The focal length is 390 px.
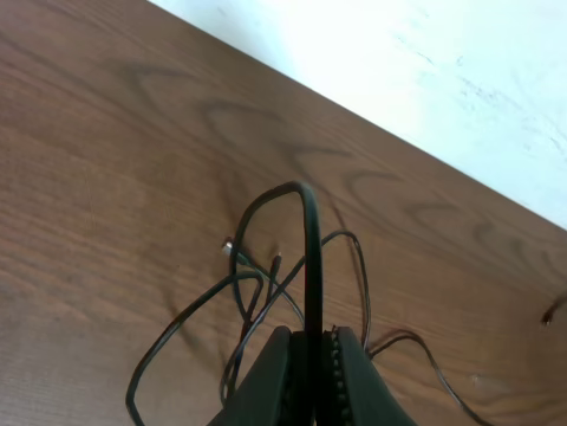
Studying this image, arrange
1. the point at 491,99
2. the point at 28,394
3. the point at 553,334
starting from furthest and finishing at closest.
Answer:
the point at 553,334 > the point at 491,99 > the point at 28,394

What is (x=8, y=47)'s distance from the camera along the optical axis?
39.3 centimetres

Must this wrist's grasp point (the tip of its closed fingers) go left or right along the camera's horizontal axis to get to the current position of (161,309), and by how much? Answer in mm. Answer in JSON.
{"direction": "left", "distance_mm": 126}

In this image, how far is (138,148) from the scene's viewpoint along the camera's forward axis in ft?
1.37

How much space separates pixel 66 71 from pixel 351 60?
0.31 metres

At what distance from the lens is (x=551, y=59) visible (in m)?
0.38

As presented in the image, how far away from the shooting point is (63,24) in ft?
1.38

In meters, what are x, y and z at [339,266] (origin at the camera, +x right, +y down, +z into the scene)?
(0.070, 0.067, 0.474)

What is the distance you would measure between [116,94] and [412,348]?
18.22 inches

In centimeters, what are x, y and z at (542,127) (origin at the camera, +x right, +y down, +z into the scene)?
(33.7, -11.1, 46.9)

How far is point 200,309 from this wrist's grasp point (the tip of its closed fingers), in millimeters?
325

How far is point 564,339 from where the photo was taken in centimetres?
60.4

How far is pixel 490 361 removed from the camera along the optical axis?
531mm

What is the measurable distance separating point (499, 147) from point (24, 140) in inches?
22.56

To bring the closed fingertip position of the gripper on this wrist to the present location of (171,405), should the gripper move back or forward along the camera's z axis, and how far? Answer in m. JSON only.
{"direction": "forward", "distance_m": 0.273}

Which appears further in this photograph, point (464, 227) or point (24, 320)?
point (464, 227)

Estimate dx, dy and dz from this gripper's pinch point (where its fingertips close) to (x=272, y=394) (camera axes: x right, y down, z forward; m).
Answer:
(-0.009, -0.004, -0.032)

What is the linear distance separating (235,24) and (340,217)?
0.27 m

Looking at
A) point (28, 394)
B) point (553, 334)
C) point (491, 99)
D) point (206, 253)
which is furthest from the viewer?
point (553, 334)

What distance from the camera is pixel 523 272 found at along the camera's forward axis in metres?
0.60

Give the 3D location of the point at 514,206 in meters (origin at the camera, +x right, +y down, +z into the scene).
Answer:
(0.404, -0.011, 0.637)

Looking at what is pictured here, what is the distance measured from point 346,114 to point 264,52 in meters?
0.14

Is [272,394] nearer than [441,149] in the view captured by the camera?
Yes

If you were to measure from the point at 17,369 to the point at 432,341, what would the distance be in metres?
0.46

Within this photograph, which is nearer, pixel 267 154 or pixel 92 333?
pixel 92 333

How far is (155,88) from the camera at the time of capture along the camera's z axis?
44.0cm

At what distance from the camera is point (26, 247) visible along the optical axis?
0.36m
